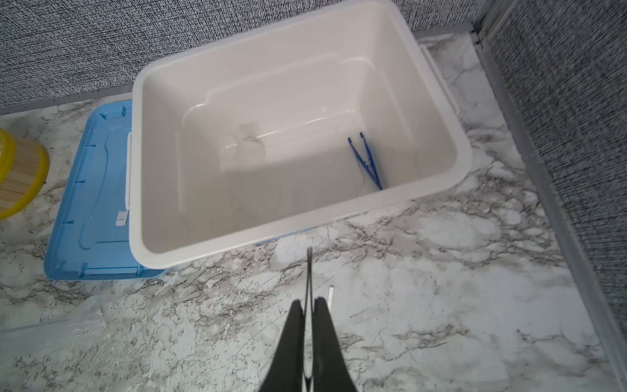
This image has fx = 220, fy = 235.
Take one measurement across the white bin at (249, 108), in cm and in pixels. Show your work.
Physical span: about 32.4 cm
Edges: (130, 171), (440, 82)
Span in pixels = sqrt((440 - 130)^2 + (171 - 82)^2) = 323 px
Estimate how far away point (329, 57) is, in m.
0.310
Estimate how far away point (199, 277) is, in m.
0.359
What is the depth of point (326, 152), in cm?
39.5
